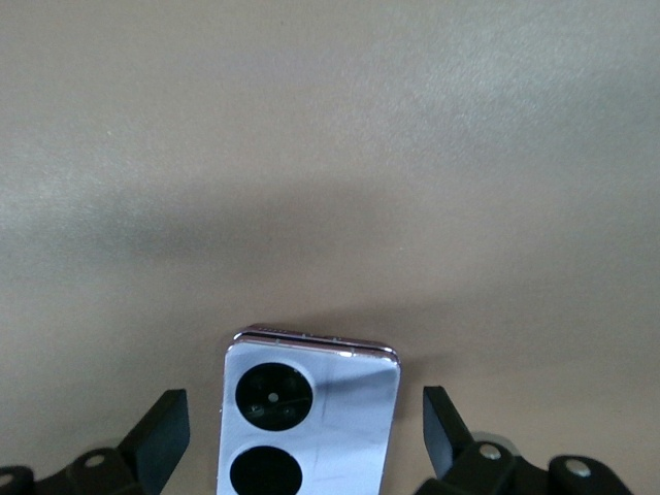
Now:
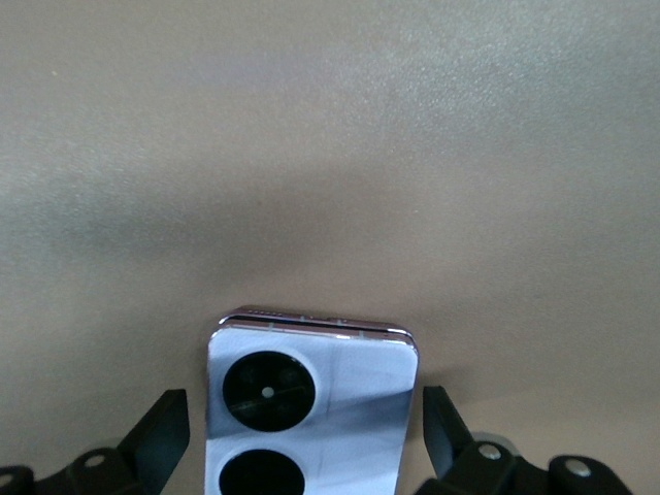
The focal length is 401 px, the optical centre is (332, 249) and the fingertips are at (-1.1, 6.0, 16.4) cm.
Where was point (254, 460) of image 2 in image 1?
[260, 455]
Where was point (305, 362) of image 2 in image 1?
[305, 373]
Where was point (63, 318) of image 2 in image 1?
[104, 329]
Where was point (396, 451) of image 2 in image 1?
[382, 449]
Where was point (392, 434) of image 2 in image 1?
[378, 436]
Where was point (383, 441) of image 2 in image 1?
[370, 442]
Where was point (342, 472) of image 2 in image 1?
[335, 468]
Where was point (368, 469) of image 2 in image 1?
[357, 466]
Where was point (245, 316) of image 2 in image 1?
[256, 332]
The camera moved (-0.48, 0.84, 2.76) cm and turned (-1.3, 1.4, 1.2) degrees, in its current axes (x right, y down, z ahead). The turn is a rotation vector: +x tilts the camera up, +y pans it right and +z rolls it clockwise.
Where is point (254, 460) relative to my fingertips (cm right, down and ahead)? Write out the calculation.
In image 1: (260, 455)
Lens distortion: small
Without the rotation = (260, 455) rotated by (1.3, -1.4, -1.2) degrees = (255, 446)
Parallax in y = 446 - 460 = -14 px
Pixels from centre = 446 - 249 = 197 px
Depth = (focal length · move down - pixels from centre · move ahead) / parallax = (401 · 0.84 - 197 · 2.76) / (-14) = (336.84 - 543.72) / (-14) = -206.88 / (-14) = 14.8 cm
Right of the camera = (x - centre x) · depth / focal length = (254 - 332) · 14.8 / 401 = -2.9 cm
Down from the camera = (y - centre y) · depth / focal length = (460 - 249) · 14.8 / 401 = 7.8 cm
From the fingertips = (right, down, depth) - fingertips = (-2.9, 7.8, 14.8) - (-1.1, 6.0, 16.4) = (-1.8, 1.8, -1.6) cm
Between the fingers? maybe
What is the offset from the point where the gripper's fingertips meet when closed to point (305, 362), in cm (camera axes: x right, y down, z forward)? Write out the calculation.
In image 1: (305, 373)
Lens distortion: small
Without the rotation = (305, 373) rotated by (1.3, -1.4, -1.2) degrees = (298, 364)
Parallax in x = 298 - 305 = -7 px, too small to triangulate
Estimated depth ≈ 13.7 cm
Right of the camera = (x - centre x) · depth / focal length = (305 - 332) · 13.7 / 401 = -0.9 cm
Down from the camera = (y - centre y) · depth / focal length = (362 - 249) · 13.7 / 401 = 3.9 cm
From the fingertips = (right, down, depth) - fingertips = (-0.9, 3.9, 13.7) - (-1.1, 6.0, 16.4) = (0.2, -2.1, -2.7) cm
Between the fingers? no
